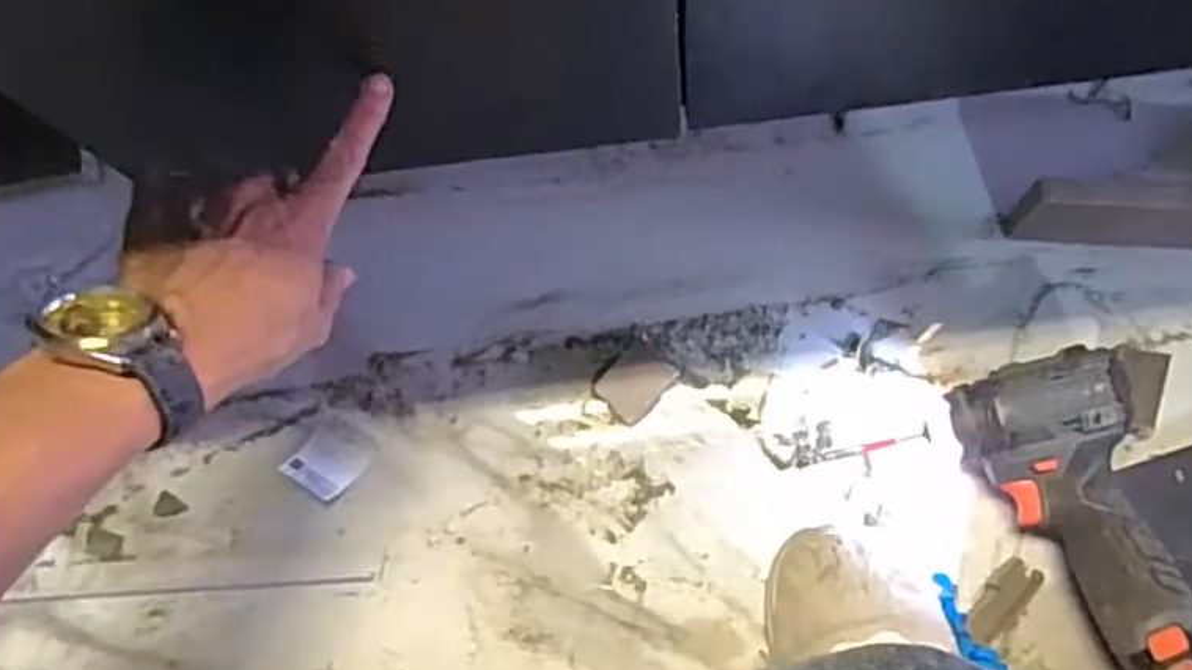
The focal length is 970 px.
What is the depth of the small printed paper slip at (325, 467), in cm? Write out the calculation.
Edges: (357, 428), (302, 488)
Actual size ≈ 5.3 cm
Size in the image = √((357 - 302)² + (488 - 428)²) = 81 px
Distance from the camera = focal length · actual size / size in the image = 970 · 5.3 / 81 = 63.5 cm
